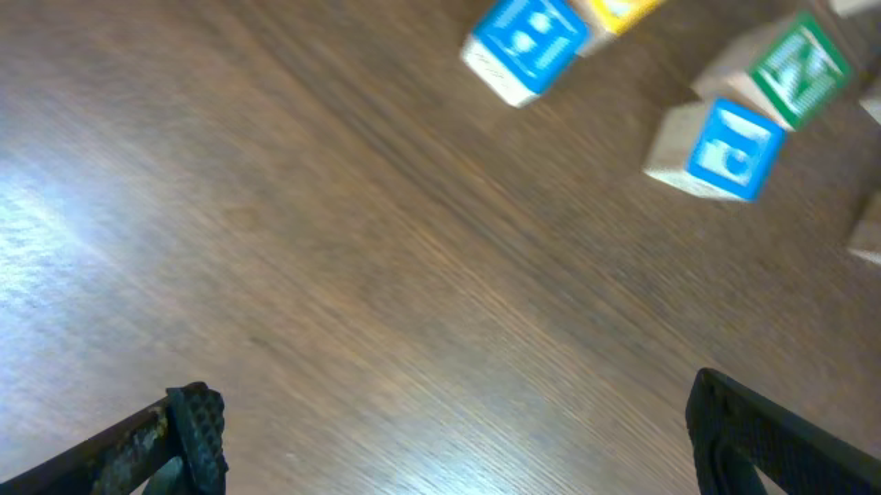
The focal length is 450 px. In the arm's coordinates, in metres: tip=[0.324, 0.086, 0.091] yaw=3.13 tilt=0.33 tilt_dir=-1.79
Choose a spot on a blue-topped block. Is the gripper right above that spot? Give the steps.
Blue-topped block: at (717, 142)
Where the gripper would land: (423, 294)
Error right in the picture ≈ 0.108 m
Error up in the picture ≈ 0.064 m
Picture right, in the arm's axes = (cos(yaw), sin(yaw)) = (cos(3.13), sin(3.13)) = (-1.000, 0.012)
Picture up, in the arm's axes = (-sin(yaw), cos(yaw)) = (-0.012, -1.000)
Move = error right × picture right + error up × picture up = 0.108 × (-1.000, 0.012) + 0.064 × (-0.012, -1.000) = (-0.109, -0.063) m
Target = tip + move = (0.324, 0.086) + (-0.109, -0.063) = (0.215, 0.023) m
Distance to move = √((-0.109)² + (-0.063)²) = 0.126 m
Lined up (within 0.02 m)? 0.126 ≥ 0.02, so no
